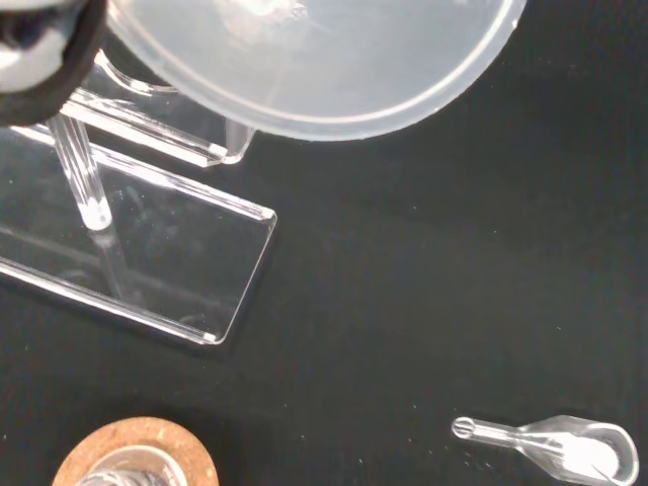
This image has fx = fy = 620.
Question: Where along the depth axis is pixel (x=383, y=211), counting from the camera?
A: 7 cm
B: 23 cm
C: 13 cm
D: 42 cm
Answer: D

Question: Report the depth value at pixel (x=78, y=254).
A: 25 cm
B: 11 cm
C: 16 cm
D: 37 cm
Answer: D

Question: What's the distance from my viewpoint to pixel (x=611, y=310)?
A: 41 cm
B: 72 cm
Answer: A

Question: How much larger is the depth of pixel (x=163, y=137) than that of pixel (x=4, y=278)?
A: 6 cm
B: 3 cm
Answer: A

Question: what is distance of pixel (x=246, y=428) to the camera
A: 59 cm
B: 20 cm
C: 11 cm
D: 34 cm
Answer: D

Question: Camera distance of pixel (x=240, y=460)?
A: 33 cm
B: 16 cm
Answer: A

